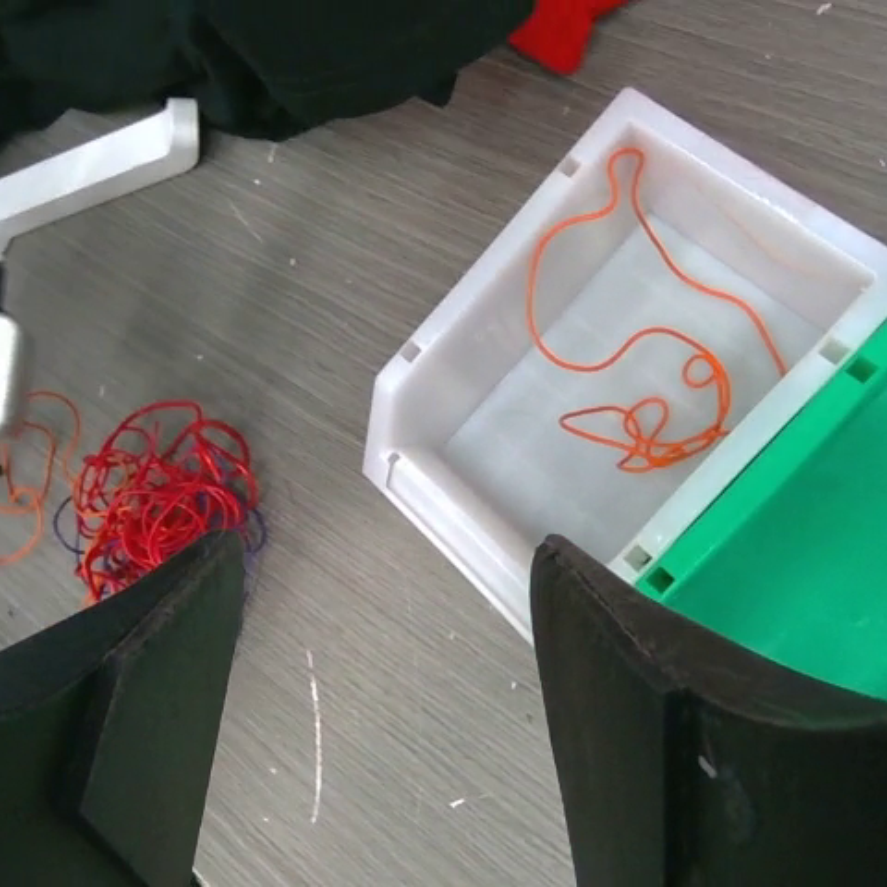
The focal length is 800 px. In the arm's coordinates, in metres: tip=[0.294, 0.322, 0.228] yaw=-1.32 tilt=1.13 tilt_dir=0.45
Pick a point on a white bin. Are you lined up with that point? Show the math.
White bin: at (485, 472)
Where the gripper would land if it went straight down: (579, 594)
Error right in the picture ≈ -0.039 m
Error up in the picture ≈ 0.056 m
Picture right, in the arm's axes = (cos(yaw), sin(yaw)) = (cos(-1.32), sin(-1.32)) = (0.248, -0.969)
Picture up, in the arm's axes = (-sin(yaw), cos(yaw)) = (0.969, 0.248)
Move = error right × picture right + error up × picture up = -0.039 × (0.248, -0.969) + 0.056 × (0.969, 0.248) = (0.045, 0.052) m
Target = tip + move = (0.294, 0.322) + (0.045, 0.052) = (0.339, 0.374) m
Length of the move = √(0.045² + 0.052²) = 0.069 m
Lined up (within 0.02 m)? 0.069 ≥ 0.02, so no
